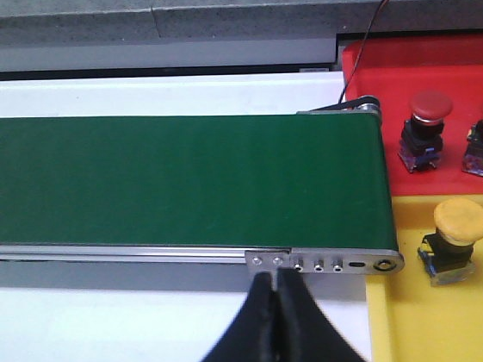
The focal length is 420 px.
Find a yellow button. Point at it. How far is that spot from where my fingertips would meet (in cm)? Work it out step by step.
Where the fingertips would meet: at (283, 304), depth ≈ 11.7 cm
Yellow button: at (461, 219), depth ≈ 30.2 cm
Forward = object depth - fingertip depth = 30.2 - 11.7 = 18.5 cm
Right of the fingertips ≈ 13.1 cm
Down from the fingertips ≈ -1.0 cm
Total distance = √(forward² + right² + down²) = √(18.5² + 13.1² + (-1.0)²) = 22.7 cm
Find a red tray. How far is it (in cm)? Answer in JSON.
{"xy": [473, 68], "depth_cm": 53.5}
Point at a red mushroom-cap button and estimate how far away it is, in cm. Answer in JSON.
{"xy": [431, 105], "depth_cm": 38.1}
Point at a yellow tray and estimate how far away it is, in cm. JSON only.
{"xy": [467, 342], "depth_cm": 32.0}
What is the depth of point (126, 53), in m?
0.574
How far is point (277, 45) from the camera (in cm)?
54.8
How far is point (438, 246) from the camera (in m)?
0.327
